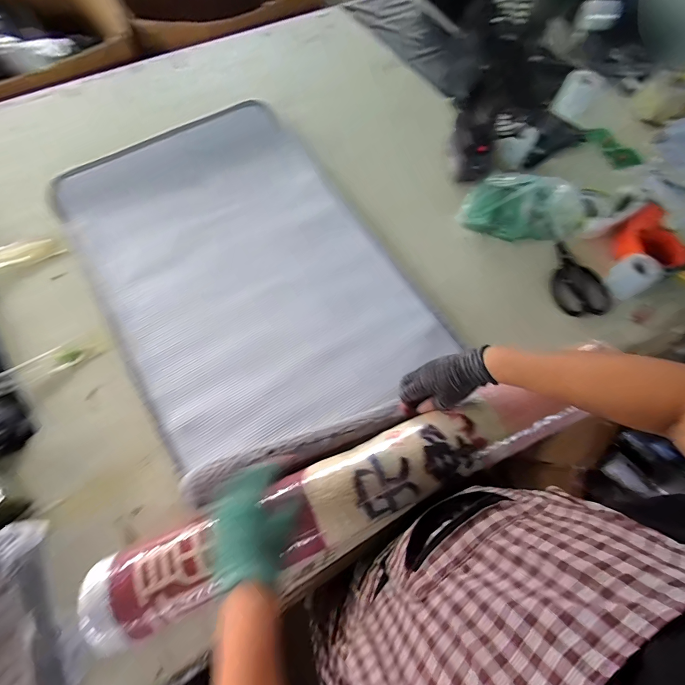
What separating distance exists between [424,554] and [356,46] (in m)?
0.910

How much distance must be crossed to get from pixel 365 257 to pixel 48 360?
57.0 cm

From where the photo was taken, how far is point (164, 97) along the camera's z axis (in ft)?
2.651

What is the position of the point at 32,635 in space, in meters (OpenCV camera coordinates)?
(-0.358, 0.338, 0.414)

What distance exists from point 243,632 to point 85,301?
0.566m

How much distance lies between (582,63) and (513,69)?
0.401 m

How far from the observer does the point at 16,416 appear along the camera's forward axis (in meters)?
0.554

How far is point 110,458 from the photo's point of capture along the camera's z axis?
0.545m

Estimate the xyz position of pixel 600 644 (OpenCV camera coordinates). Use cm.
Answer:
(14.4, 16.9, 20.1)

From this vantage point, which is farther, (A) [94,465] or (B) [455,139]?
(B) [455,139]

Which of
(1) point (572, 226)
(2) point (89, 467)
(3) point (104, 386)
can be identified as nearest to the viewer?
(2) point (89, 467)

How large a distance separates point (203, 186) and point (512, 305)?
2.187ft

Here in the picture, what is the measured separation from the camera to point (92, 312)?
24.32 inches

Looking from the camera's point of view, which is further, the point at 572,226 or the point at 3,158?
the point at 3,158

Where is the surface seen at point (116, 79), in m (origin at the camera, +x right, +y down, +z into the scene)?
(-0.521, -0.606, 0.828)

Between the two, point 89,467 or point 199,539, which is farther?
point 89,467

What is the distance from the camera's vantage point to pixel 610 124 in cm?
83.4

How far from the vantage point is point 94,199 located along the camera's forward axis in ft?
2.180

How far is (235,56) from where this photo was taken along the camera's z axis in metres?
0.829

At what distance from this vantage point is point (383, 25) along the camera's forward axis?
2.991ft

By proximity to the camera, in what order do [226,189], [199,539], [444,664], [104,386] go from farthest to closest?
[226,189]
[104,386]
[199,539]
[444,664]

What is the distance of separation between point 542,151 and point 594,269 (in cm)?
30.5

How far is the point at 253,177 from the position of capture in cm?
75.7
